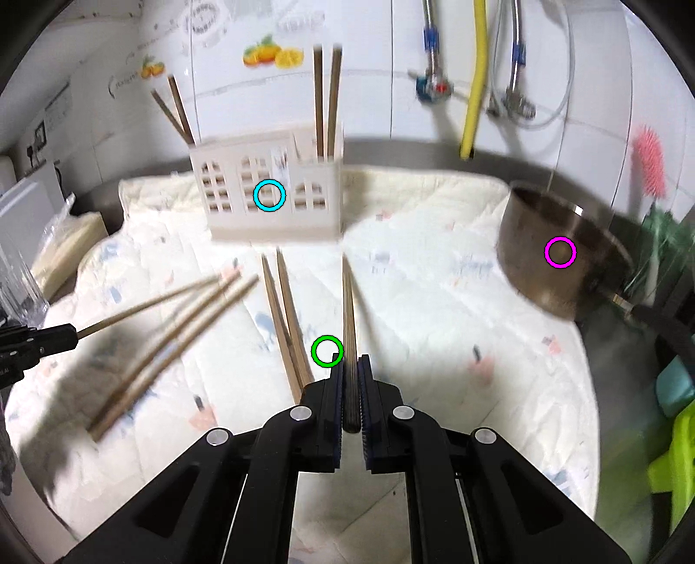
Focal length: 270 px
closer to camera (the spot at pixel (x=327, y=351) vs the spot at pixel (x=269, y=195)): The spot at pixel (x=327, y=351).
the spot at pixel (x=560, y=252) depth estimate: 7.2 inches.
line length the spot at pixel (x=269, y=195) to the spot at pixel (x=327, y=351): 7.7 inches.
